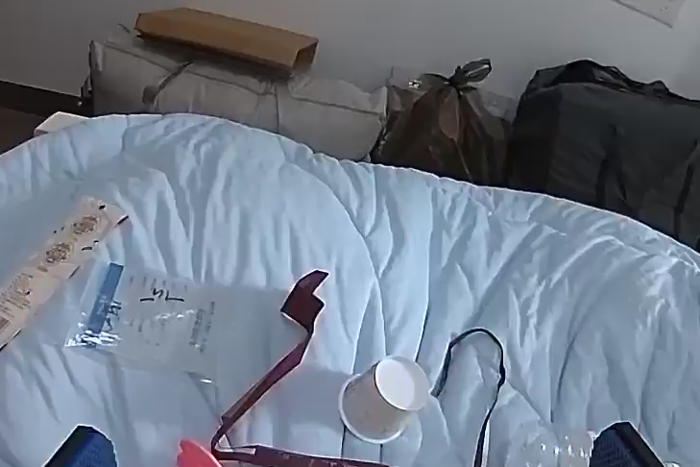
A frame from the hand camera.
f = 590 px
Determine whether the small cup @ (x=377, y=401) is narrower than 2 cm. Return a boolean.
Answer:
False
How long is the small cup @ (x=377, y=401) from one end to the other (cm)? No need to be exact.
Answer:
Approximately 8 cm.
